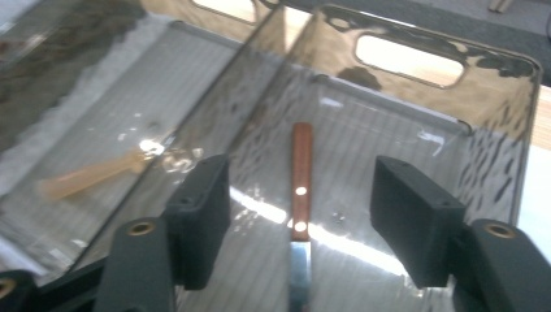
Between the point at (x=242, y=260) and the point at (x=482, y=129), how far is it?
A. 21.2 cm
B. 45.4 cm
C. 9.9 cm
A
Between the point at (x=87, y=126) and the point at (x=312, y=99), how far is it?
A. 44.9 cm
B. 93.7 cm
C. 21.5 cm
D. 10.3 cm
C
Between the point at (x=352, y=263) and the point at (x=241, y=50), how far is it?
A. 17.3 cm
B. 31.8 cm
A
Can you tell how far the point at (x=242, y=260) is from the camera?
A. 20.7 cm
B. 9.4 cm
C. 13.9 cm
A
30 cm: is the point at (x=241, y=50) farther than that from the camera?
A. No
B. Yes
A
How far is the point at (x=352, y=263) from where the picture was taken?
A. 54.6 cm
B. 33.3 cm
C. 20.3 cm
C
